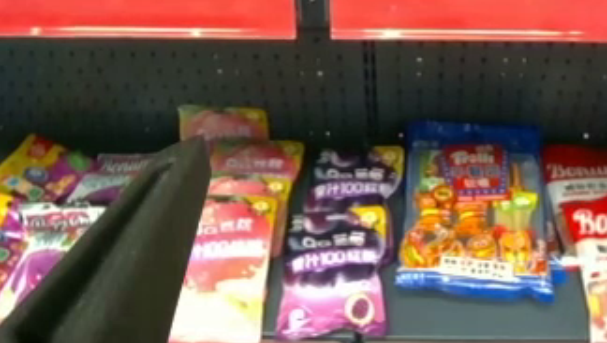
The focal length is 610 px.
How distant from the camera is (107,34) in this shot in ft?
1.099

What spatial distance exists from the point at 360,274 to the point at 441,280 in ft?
0.268

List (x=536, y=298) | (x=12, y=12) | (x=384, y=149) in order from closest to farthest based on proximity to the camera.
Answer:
(x=12, y=12), (x=536, y=298), (x=384, y=149)

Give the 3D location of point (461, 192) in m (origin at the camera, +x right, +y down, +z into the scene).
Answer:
(0.172, 0.023, 0.643)

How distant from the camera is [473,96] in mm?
705

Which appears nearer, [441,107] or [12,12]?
[12,12]

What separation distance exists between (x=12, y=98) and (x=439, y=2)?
668mm

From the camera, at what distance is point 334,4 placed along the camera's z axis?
0.307 meters

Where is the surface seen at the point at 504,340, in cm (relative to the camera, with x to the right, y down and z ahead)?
(19.3, 16.2, 55.7)

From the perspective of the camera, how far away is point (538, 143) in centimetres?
68.7

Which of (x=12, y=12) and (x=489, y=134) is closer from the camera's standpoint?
(x=12, y=12)

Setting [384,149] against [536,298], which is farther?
[384,149]

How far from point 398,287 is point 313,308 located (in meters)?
0.086

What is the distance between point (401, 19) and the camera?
30.3 centimetres

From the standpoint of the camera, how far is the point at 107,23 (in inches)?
13.11

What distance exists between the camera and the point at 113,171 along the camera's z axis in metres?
0.762

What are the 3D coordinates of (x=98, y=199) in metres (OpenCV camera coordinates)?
(-0.219, 0.032, 0.712)

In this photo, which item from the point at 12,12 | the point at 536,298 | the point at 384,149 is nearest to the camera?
the point at 12,12

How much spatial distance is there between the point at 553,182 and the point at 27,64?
63.2 centimetres

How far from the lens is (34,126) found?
2.760 ft

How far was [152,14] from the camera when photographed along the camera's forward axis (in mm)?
327

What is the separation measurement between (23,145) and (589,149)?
2.271ft

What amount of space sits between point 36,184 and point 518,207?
0.546 metres
